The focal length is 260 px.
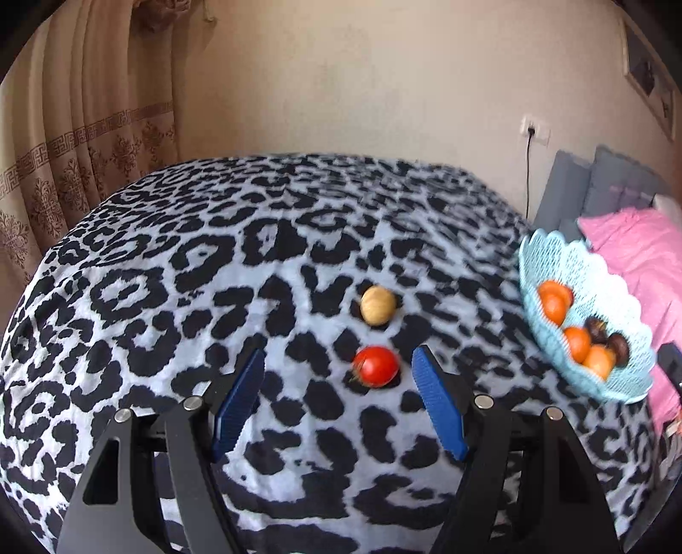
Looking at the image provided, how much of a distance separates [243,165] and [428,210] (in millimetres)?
317

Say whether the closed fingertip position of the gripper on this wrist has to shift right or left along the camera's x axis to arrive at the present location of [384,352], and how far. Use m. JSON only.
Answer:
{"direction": "right", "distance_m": 0.029}

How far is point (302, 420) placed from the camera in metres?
0.138

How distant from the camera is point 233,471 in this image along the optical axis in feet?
0.354

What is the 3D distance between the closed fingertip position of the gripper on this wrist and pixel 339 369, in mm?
43

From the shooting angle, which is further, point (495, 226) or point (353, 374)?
point (495, 226)

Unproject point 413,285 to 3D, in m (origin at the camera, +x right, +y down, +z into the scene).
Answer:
(0.067, 0.003, 0.228)

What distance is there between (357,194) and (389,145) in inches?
27.74

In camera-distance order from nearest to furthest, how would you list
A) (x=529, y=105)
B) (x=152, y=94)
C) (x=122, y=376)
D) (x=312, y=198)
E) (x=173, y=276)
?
(x=122, y=376), (x=173, y=276), (x=312, y=198), (x=152, y=94), (x=529, y=105)

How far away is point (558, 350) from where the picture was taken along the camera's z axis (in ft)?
0.436

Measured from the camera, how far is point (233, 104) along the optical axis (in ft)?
2.551

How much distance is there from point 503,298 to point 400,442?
0.175 m

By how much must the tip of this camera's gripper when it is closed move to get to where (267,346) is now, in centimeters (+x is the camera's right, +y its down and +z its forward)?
(-4.8, 1.0, 4.4)

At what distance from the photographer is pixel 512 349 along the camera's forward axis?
7.12 inches

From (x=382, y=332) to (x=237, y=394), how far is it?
131 mm

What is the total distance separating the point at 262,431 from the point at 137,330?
0.428 feet

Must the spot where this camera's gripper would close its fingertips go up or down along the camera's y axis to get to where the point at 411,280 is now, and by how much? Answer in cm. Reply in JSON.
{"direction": "up", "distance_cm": 3.6}

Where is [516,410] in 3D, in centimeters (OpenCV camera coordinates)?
(13.0, 9.3, 14.1)

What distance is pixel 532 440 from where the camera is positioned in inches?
2.10

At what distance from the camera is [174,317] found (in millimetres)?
179

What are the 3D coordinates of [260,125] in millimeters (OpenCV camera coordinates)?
(-295, -596, 843)

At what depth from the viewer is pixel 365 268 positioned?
0.240 m

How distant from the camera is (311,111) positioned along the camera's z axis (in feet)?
2.678

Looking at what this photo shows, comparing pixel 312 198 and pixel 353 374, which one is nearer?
pixel 353 374

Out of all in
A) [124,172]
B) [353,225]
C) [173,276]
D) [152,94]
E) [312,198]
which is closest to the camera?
[173,276]

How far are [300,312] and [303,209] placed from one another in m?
0.149

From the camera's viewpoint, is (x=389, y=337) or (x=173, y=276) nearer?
(x=389, y=337)
